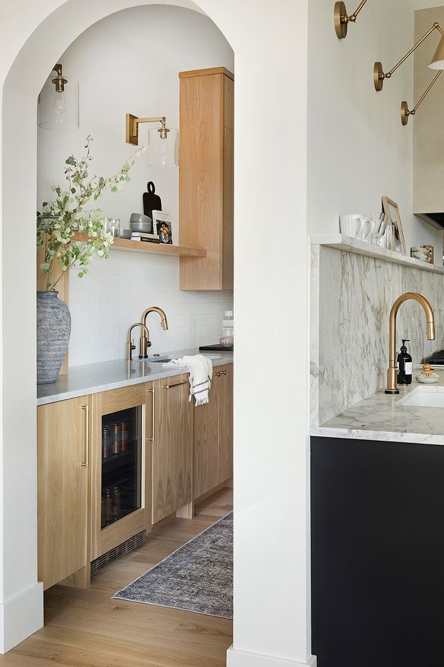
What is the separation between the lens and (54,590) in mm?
3080

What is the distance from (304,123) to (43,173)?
1.82 m

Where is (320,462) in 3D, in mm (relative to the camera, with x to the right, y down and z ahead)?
(304, 396, 2145)

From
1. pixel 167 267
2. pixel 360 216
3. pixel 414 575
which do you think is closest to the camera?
pixel 414 575

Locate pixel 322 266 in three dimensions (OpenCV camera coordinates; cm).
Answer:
(31, -21, 214)

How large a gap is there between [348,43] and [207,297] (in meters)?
2.93

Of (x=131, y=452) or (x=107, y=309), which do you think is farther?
(x=107, y=309)

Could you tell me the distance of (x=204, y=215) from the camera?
15.8ft

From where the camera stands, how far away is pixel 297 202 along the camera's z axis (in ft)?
6.89

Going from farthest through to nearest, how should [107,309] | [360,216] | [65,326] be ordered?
1. [107,309]
2. [65,326]
3. [360,216]

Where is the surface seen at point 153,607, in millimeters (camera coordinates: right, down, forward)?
(-286, 1141, 2905)

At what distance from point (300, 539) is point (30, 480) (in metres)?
1.12

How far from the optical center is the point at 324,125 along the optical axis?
2.28 meters

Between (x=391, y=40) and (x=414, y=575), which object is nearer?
(x=414, y=575)

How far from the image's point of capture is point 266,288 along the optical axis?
2.16m

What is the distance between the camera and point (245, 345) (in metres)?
2.19

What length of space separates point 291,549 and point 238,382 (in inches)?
21.2

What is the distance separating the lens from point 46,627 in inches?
107

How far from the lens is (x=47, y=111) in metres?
3.15

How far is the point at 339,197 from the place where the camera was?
247 centimetres

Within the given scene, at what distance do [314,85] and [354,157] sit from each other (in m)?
0.61

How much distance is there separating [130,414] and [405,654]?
169 cm

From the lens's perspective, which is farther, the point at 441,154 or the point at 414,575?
the point at 441,154
